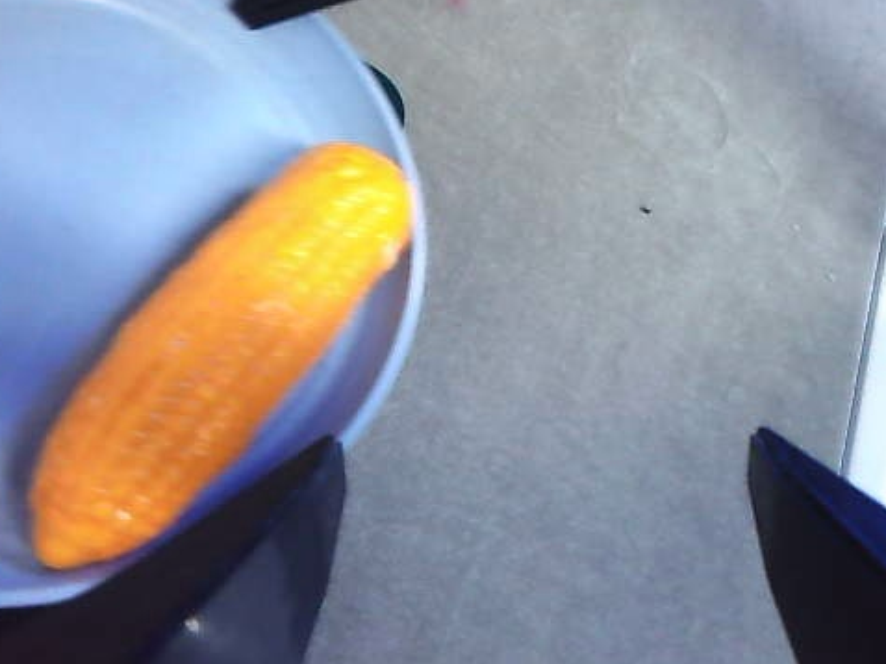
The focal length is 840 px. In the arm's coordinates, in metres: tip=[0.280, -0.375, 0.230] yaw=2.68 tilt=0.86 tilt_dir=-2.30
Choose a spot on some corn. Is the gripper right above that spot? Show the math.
Corn: at (221, 345)
Going straight down, the gripper lands at: (386, 586)
Gap right in the image ≈ -0.059 m
Gap up in the image ≈ 0.054 m
Image right, in the arm's axes = (cos(yaw), sin(yaw)) = (cos(2.68), sin(2.68)) = (-0.895, 0.445)
Image up, in the arm's axes = (-sin(yaw), cos(yaw)) = (-0.445, -0.895)
Move = gap right × image right + gap up × image up = -0.059 × (-0.895, 0.445) + 0.054 × (-0.445, -0.895) = (0.029, -0.075) m
New position = tip + move = (0.280, -0.375) + (0.029, -0.075) = (0.309, -0.450) m
Distance to move = √(0.029² + (-0.075)²) = 0.080 m
Lined up (within 0.02 m)? 0.080 ≥ 0.02, so no
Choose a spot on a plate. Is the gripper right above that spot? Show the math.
Plate: at (52, 84)
Going straight down, the gripper lands at: (386, 586)
Gap right in the image ≈ -0.124 m
Gap up in the image ≈ 0.142 m
Image right, in the arm's axes = (cos(yaw), sin(yaw)) = (cos(2.68), sin(2.68)) = (-0.895, 0.445)
Image up, in the arm's axes = (-sin(yaw), cos(yaw)) = (-0.445, -0.895)
Move = gap right × image right + gap up × image up = -0.124 × (-0.895, 0.445) + 0.142 × (-0.445, -0.895) = (0.048, -0.182) m
New position = tip + move = (0.280, -0.375) + (0.048, -0.182) = (0.328, -0.557) m
Distance to move = √(0.048² + (-0.182)²) = 0.188 m
Lined up (within 0.02 m)? 0.188 ≥ 0.02, so no
